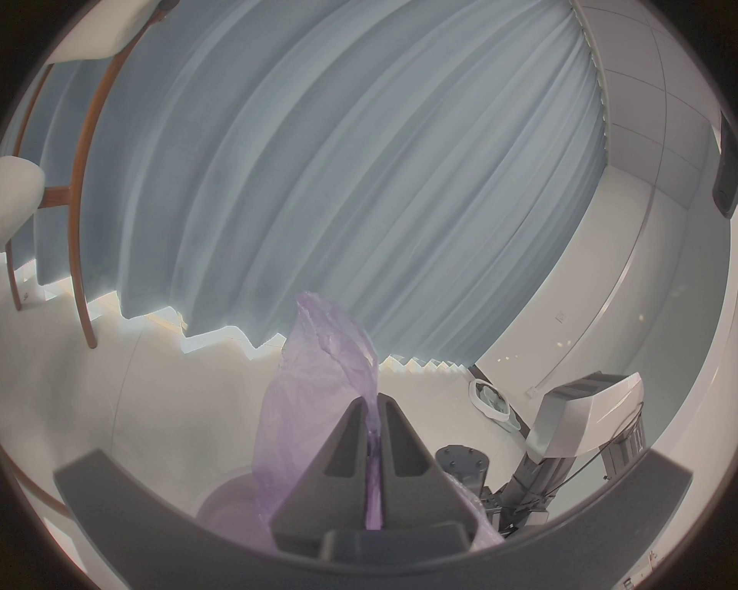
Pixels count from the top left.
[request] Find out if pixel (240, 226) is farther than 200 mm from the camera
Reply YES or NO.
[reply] YES
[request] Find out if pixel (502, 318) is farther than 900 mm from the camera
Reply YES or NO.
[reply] YES
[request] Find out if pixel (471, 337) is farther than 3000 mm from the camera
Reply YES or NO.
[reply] NO
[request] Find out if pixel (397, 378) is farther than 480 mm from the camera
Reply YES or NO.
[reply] YES
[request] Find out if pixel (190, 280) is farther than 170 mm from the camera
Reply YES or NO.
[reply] YES
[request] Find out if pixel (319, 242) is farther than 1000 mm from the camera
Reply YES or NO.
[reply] NO
